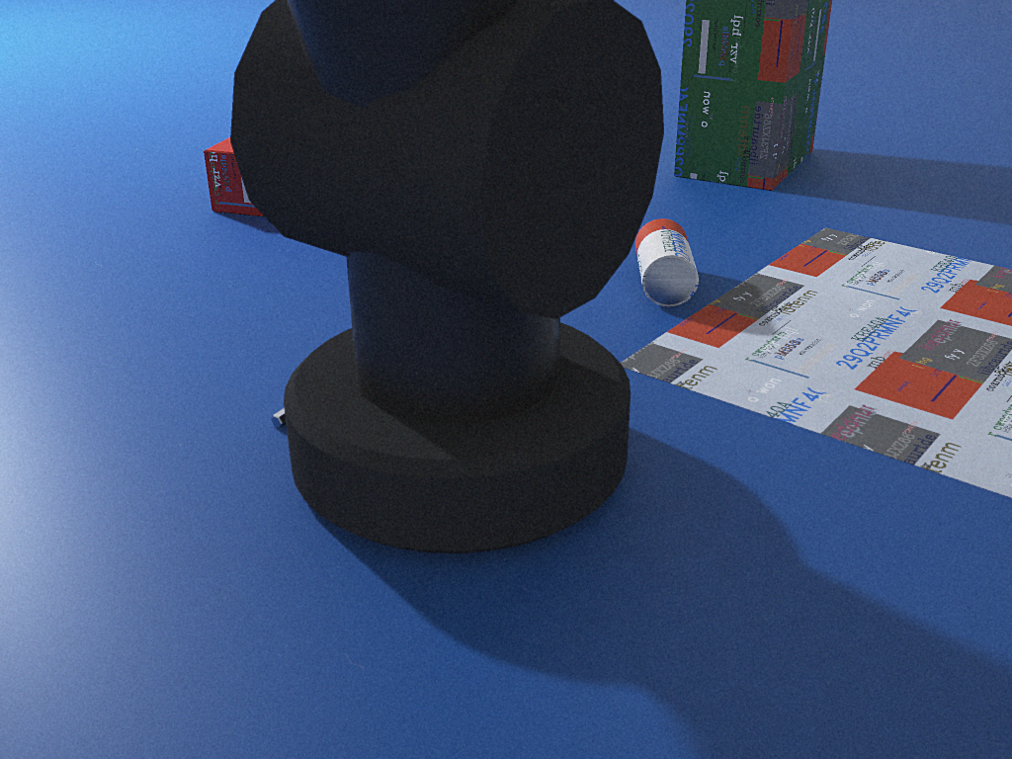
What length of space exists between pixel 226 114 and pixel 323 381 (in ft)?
1.724

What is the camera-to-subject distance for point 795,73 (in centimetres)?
64.0

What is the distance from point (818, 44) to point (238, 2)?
2.774 ft

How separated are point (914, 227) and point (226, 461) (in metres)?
0.405

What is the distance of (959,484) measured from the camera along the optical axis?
0.373m

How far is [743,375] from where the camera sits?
445 millimetres

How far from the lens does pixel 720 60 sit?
0.637 m

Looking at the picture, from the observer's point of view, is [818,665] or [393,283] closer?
[818,665]

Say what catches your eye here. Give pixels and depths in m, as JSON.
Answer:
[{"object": "battery", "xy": [666, 263], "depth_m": 0.495}]

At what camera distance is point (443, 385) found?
1.103ft

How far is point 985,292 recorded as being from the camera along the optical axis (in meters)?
0.518

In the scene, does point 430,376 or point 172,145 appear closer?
point 430,376

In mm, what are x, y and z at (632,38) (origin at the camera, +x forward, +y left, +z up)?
(309, -36, 98)

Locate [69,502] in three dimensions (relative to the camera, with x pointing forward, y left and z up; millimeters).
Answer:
(366, 149, -42)

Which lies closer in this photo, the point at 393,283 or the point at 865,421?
the point at 393,283

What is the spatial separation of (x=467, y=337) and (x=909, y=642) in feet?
0.507

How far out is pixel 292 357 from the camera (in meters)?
0.462

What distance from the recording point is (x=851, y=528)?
0.351m
